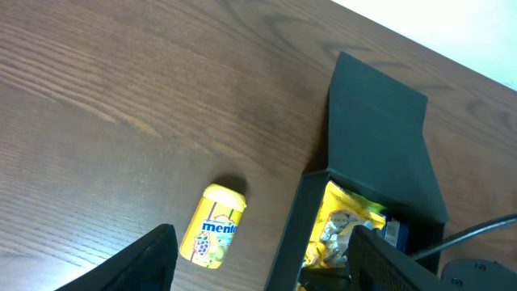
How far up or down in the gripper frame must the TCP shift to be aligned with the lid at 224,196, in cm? down 12.2 cm
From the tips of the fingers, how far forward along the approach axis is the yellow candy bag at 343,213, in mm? 190 mm
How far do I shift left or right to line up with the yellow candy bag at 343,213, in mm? right 106 mm
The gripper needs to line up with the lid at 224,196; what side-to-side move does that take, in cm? left 4.3 cm
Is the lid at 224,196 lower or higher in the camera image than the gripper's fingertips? higher
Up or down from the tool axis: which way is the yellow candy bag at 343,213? down
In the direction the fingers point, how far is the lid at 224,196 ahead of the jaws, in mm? 187 mm
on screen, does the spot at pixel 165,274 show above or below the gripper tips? below
